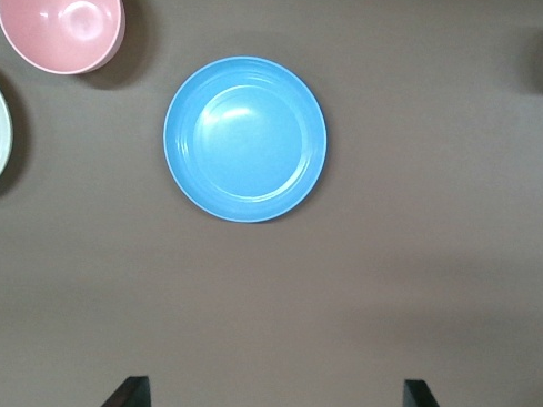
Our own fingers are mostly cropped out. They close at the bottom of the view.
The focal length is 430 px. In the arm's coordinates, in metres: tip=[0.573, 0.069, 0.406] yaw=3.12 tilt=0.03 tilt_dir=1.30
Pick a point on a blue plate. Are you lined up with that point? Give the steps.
Blue plate: pixel (245, 139)
Where the gripper would land: (300, 233)
Gap right in the picture ≈ -0.067 m
Gap up in the picture ≈ 0.122 m
Picture right, in the arm's axes = (cos(yaw), sin(yaw)) = (cos(3.12), sin(3.12)) = (-1.000, 0.022)
Picture up, in the arm's axes = (-sin(yaw), cos(yaw)) = (-0.022, -1.000)
Move = gap right × picture right + gap up × picture up = -0.067 × (-1.000, 0.022) + 0.122 × (-0.022, -1.000) = (0.064, -0.123) m
Goal = tip + move = (0.573, 0.069) + (0.064, -0.123) = (0.637, -0.054) m
Length of the move = √(0.064² + (-0.123)²) = 0.139 m
Lined up (within 0.02 m)? 0.139 ≥ 0.02, so no
